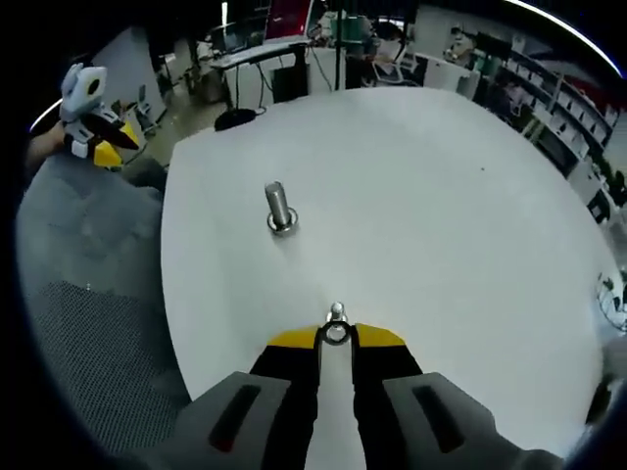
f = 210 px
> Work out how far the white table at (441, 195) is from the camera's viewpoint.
I'd estimate 283 mm.
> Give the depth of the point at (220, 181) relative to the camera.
It's 309 mm away.
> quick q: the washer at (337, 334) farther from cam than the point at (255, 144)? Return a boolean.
False
